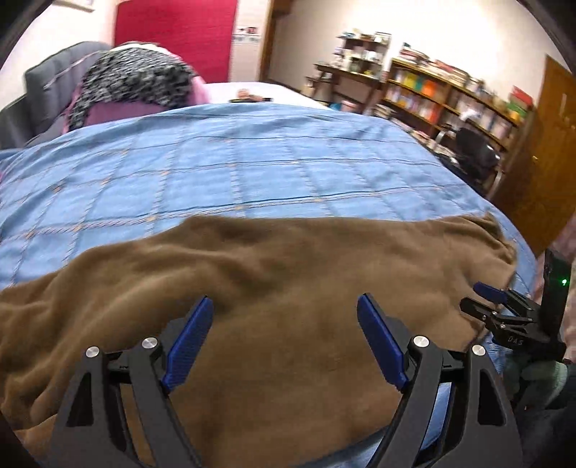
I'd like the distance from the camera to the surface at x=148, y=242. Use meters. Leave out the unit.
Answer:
0.206
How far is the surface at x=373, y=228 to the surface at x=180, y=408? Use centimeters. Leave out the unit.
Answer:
28.0
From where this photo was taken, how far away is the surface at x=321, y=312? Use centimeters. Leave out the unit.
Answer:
18.4
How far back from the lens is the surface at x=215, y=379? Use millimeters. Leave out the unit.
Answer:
134
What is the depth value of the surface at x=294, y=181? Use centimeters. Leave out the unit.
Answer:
39.1
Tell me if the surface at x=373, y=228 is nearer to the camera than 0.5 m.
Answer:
yes
